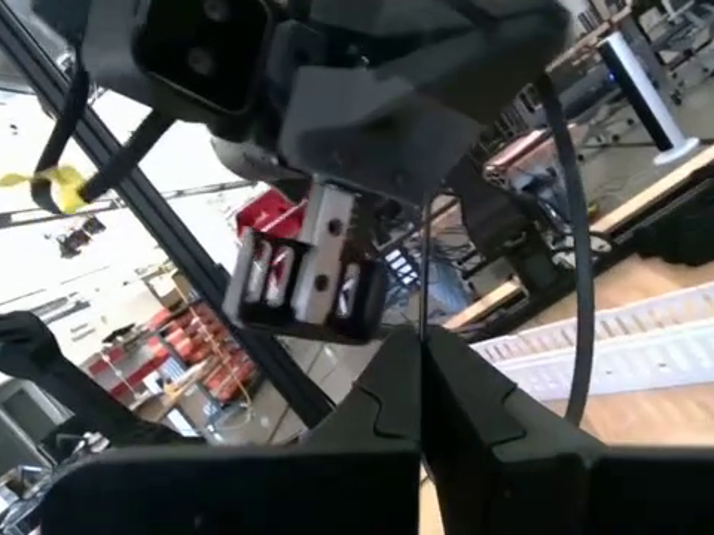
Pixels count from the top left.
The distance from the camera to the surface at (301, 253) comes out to 169 millimetres.
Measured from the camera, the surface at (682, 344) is 314 millimetres away.
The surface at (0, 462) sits 3347 millimetres from the camera.
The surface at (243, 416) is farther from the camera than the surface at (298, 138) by 3678 millimetres.
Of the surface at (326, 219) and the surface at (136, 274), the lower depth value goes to the surface at (326, 219).
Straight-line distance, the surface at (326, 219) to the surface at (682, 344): 281 millimetres.
